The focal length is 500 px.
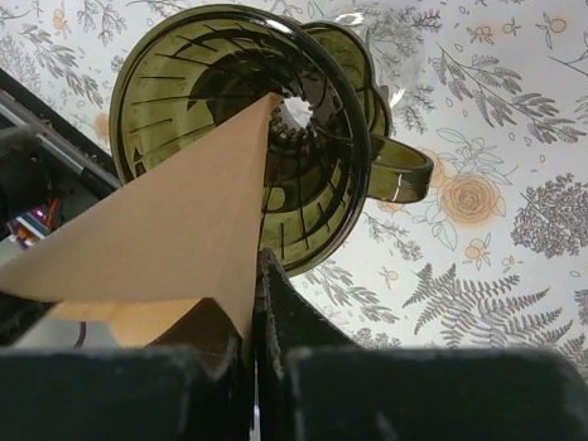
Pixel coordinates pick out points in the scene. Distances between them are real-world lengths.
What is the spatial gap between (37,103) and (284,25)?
0.417 metres

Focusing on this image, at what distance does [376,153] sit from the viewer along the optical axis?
18.5cm

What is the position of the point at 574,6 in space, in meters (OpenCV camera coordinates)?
(0.169, -0.129, 0.302)

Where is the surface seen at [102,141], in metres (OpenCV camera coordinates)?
(-0.187, -0.077, 0.469)

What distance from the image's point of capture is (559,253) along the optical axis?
0.367 m

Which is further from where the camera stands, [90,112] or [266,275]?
[90,112]

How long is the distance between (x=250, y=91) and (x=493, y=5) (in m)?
0.196

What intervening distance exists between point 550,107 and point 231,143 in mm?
266

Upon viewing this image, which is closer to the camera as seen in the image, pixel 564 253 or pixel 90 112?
pixel 564 253

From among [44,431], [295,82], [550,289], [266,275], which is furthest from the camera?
[550,289]

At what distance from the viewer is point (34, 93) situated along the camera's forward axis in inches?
18.74

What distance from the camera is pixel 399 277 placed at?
1.376 feet

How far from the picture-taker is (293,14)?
14.16 inches

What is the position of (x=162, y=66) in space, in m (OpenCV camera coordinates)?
(-0.052, -0.060, 0.187)

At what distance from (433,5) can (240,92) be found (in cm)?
18.3

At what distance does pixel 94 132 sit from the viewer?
468 mm

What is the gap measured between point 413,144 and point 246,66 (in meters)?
0.202

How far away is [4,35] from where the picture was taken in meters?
0.459

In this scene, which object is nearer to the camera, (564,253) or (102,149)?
(564,253)

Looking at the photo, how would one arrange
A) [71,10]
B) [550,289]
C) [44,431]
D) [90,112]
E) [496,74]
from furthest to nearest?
[90,112] → [71,10] → [550,289] → [496,74] → [44,431]

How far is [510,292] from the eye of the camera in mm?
392

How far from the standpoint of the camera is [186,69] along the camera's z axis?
0.196 m

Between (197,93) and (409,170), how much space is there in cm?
9.6
